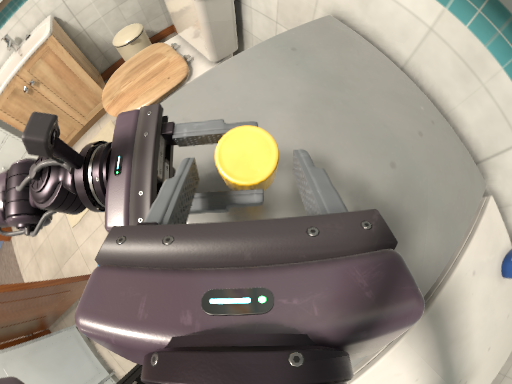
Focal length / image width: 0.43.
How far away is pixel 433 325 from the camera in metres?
0.270

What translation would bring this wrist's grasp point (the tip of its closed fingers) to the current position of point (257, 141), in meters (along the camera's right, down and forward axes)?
(0.010, -0.018, 0.000)

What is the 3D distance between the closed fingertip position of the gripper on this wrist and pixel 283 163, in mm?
184

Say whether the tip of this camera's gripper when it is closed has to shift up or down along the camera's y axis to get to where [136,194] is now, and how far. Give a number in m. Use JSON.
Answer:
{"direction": "down", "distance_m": 0.022}

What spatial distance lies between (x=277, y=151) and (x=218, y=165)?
0.147 ft

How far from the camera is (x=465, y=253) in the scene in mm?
297

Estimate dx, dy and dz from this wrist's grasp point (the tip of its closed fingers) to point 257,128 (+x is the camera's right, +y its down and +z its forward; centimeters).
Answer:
(1.0, -2.8, 0.2)

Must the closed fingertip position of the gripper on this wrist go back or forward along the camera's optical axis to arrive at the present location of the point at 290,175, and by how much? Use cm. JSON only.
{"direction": "forward", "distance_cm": 17.1}

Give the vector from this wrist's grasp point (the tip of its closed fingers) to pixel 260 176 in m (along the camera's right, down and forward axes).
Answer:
(0.012, 0.009, -0.006)

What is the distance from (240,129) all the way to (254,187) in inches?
1.81

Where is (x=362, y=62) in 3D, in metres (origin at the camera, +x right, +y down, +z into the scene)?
(0.234, -0.284, 0.384)

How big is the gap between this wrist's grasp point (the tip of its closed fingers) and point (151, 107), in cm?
10.0

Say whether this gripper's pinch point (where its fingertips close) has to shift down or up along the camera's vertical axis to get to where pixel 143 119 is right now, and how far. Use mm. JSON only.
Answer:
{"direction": "up", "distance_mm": 42}

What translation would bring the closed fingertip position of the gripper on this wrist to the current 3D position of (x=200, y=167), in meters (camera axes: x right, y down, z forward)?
(-0.080, -0.018, 0.177)

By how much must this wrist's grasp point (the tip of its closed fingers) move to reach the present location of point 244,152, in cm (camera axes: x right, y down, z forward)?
(0.0, -0.9, -0.2)

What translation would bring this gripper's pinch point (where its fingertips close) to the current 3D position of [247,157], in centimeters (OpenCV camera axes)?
(0.2, -0.5, -0.3)

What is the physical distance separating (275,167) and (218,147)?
1.78 inches

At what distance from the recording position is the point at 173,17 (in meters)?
0.807

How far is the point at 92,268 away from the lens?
3.646 ft

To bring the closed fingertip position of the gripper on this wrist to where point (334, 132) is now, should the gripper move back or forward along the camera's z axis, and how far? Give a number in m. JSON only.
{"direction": "forward", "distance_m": 0.186}
